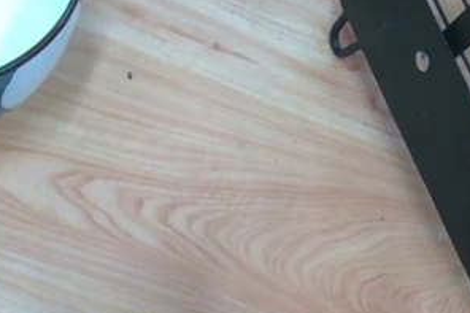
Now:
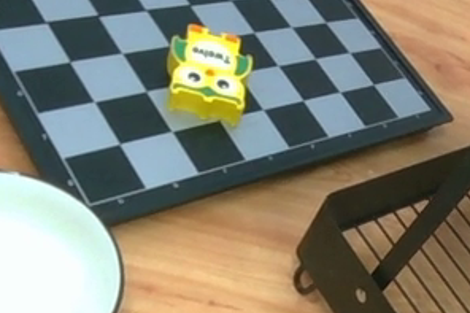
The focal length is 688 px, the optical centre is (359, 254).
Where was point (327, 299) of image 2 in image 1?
[373, 66]
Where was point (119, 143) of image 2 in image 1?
out of view
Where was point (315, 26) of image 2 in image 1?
out of view
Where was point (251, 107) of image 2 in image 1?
out of view
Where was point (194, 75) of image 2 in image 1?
out of view
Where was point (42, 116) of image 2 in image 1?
out of view
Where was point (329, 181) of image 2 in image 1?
out of view
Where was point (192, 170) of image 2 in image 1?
out of view
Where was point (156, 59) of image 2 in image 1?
out of view
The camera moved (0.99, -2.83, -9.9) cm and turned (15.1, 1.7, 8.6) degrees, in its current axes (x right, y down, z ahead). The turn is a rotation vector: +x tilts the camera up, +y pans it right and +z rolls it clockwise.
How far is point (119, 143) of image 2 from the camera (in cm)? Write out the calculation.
Same point in image 1: out of view, so can't triangulate
Depth by eye ≈ 41.8 cm
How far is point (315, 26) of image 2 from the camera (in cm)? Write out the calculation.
Same point in image 1: out of view, so can't triangulate
Depth by eye ≈ 55.5 cm
